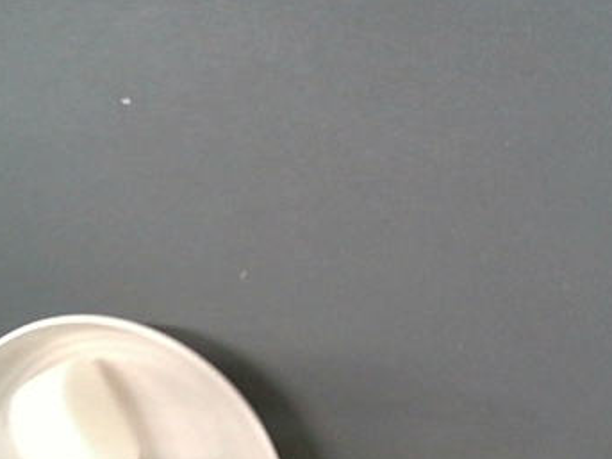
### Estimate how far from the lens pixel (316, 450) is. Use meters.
0.331 m

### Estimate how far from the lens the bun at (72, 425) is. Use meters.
0.345 m

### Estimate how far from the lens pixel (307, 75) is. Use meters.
0.322 m

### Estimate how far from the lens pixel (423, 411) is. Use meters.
0.315 m

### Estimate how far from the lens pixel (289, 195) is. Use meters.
0.327 m

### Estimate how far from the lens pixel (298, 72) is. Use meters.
0.323 m

